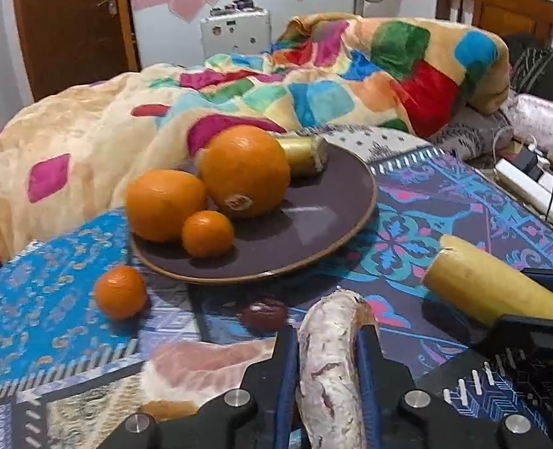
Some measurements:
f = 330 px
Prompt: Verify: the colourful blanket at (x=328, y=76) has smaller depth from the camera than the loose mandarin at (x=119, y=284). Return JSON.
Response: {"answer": false}

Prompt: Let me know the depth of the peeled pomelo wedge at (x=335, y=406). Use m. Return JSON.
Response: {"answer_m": 0.091}

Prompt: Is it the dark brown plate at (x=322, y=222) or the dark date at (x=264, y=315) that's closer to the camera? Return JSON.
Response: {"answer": "dark date"}

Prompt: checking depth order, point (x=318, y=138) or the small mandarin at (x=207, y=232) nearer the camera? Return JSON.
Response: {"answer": "small mandarin at (x=207, y=232)"}

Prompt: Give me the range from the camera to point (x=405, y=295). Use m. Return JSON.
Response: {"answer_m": 0.182}

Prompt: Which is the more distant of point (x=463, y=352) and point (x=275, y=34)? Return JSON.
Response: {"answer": "point (x=275, y=34)"}

